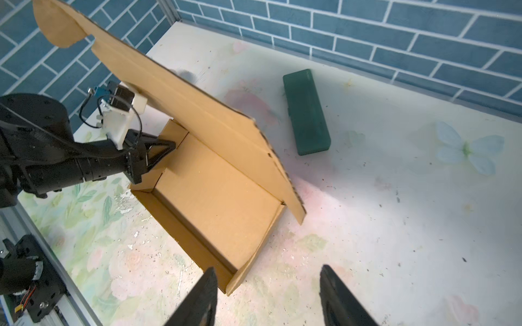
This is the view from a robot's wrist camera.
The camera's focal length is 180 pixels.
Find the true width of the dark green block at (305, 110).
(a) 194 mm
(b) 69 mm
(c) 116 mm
b
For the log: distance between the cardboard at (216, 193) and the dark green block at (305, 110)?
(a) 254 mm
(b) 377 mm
a
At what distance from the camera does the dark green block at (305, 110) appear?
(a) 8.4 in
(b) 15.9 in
b
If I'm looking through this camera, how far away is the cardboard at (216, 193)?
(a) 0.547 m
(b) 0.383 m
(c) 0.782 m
b
